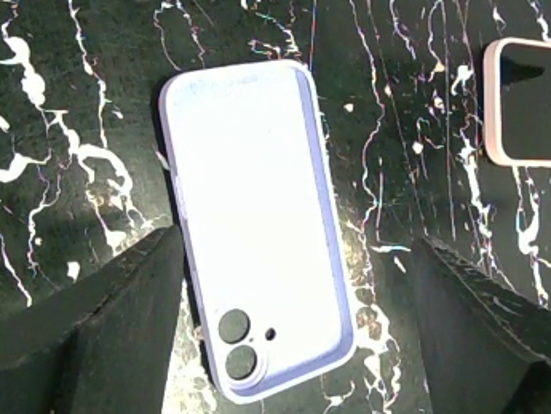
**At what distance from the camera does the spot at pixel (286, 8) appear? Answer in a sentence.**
The estimated depth of the spot at pixel (286, 8) from the camera is 30 centimetres.

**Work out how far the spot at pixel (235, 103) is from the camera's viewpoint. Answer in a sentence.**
Looking through the camera, the spot at pixel (235, 103) is about 29 centimetres away.

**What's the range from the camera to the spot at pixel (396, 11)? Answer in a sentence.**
The spot at pixel (396, 11) lies at roughly 33 centimetres from the camera.

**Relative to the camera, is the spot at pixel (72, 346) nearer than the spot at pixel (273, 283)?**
Yes.

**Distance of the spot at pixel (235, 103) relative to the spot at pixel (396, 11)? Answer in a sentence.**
distance from the spot at pixel (396, 11) to the spot at pixel (235, 103) is roughly 11 centimetres

